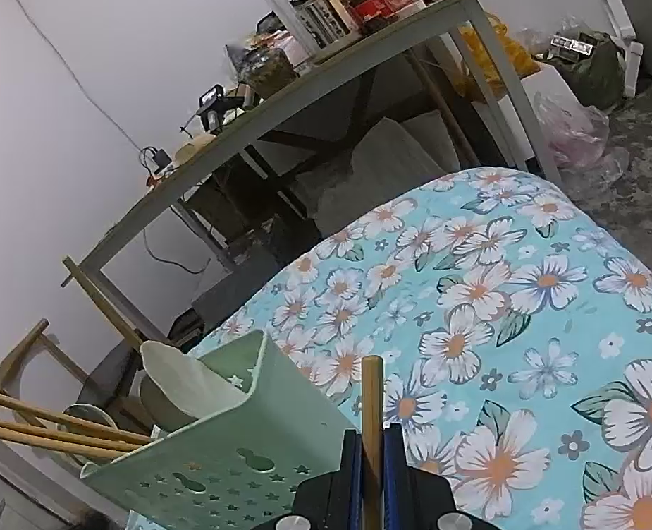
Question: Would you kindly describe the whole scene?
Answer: A gripper holds a slim wooden stick over a table with a flower-patterned cover, beside a pale green perforated holder containing utensils. Behind it, a long table with metal legs carries assorted items against a plain wall. Plastic bags and other clutter sit on the floor at the upper right, and the view is tilted.

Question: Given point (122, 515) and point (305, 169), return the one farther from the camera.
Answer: Point (305, 169)

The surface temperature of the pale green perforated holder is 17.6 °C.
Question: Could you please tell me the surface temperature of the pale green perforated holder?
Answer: The surface temperature of the pale green perforated holder is 17.6 °C.

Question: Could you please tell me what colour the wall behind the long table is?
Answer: White or pale grey

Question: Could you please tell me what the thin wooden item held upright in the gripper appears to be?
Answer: A chopstick or wooden stick

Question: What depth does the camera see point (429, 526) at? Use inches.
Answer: 3.0 inches

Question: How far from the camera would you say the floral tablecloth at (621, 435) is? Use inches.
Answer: 7.3 inches

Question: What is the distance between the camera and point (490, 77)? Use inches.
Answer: 56.9 inches

